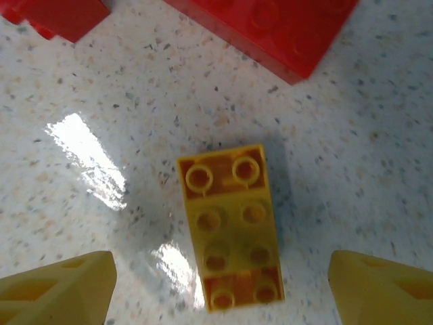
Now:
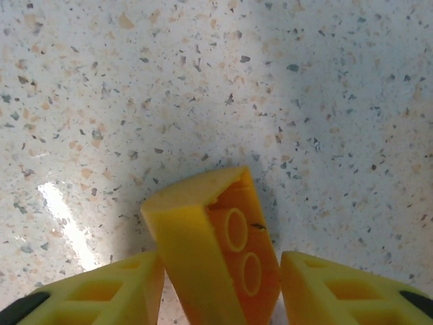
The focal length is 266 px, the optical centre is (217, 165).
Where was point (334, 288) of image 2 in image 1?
on the gripper
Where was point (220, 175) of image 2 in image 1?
moved
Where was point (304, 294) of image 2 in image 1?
on the gripper
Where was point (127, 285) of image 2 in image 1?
on the gripper
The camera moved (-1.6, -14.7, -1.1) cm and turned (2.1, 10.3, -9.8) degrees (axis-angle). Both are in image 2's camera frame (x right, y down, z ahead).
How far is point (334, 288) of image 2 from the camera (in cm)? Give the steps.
Same point in image 1: it moves with the camera, so can't triangulate
Depth ≈ 7.0 cm
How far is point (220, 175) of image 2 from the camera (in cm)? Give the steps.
Same point in image 1: it moved, so can't triangulate
Depth ≈ 9.0 cm
